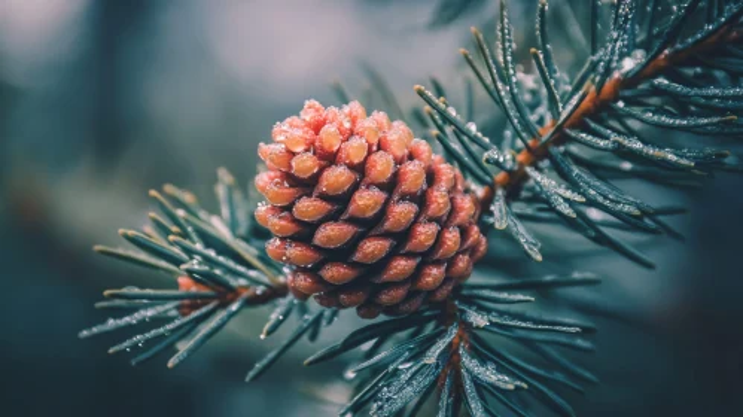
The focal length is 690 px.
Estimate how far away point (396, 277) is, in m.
0.128
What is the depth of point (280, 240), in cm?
13.0
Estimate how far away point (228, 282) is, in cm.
14.8
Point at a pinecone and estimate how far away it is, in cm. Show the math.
Location: (365, 210)
Opposite edges: (261, 145), (460, 282)
Size in pixels = √((460 - 261)² + (282 - 145)²) = 242 px
Real size ≈ 4.5 cm
Depth = focal length × real size / size in pixels = 690 × 4.5 / 242 = 12.8 cm
